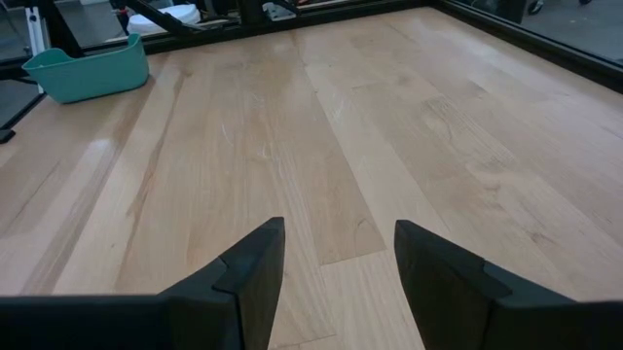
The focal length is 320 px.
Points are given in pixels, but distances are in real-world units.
the spot at pixel (546,25) to the spot at pixel (316,60) straight line ... 344.9 cm
estimated depth of the spot at pixel (598,315) ... 4.0 cm
farther object (the spot at pixel (472,134) | the spot at pixel (413,203)) ... The spot at pixel (472,134)
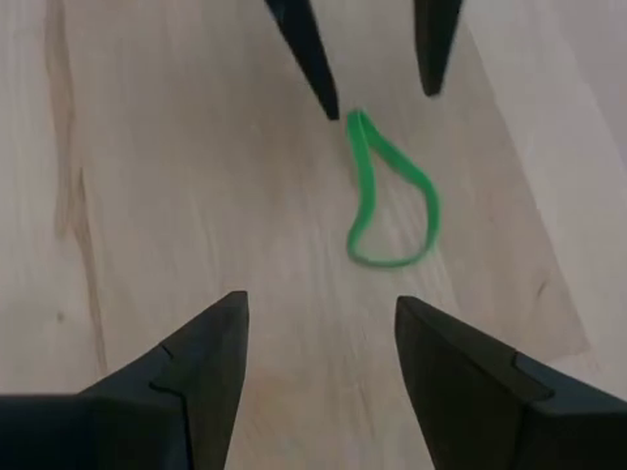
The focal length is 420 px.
the spot at pixel (545,192) to the spot at pixel (187,319) straight line ... 16.1 cm
estimated depth of the spot at pixel (493,345) ... 8.0 cm
farther object (the spot at pixel (187,319) | the spot at pixel (545,192)) ... The spot at pixel (545,192)
